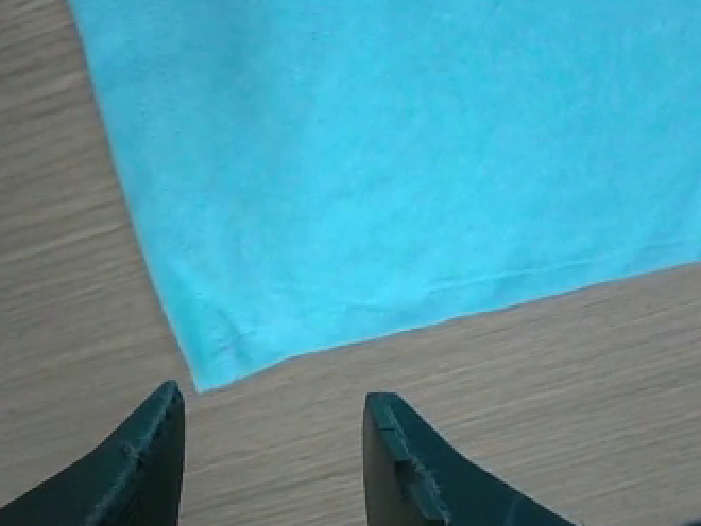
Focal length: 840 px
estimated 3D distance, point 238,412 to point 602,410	11.7 cm
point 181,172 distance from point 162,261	2.7 cm
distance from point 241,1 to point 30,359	12.1 cm
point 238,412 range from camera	25.6 cm
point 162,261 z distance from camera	22.4 cm
